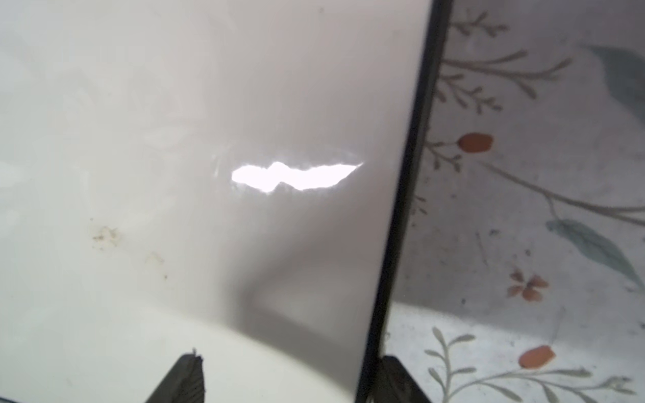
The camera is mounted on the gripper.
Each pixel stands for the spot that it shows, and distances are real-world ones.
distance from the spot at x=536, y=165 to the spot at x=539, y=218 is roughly 1.5 cm
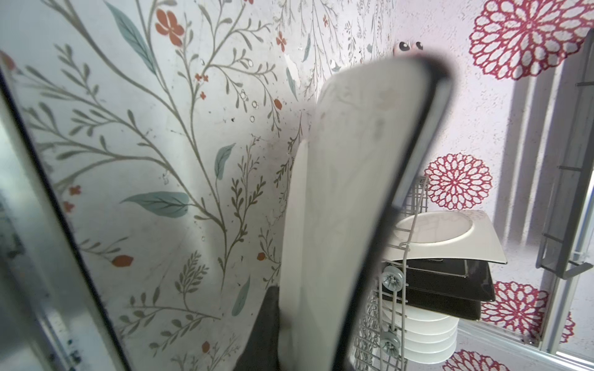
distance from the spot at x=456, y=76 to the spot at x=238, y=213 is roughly 69.8 cm
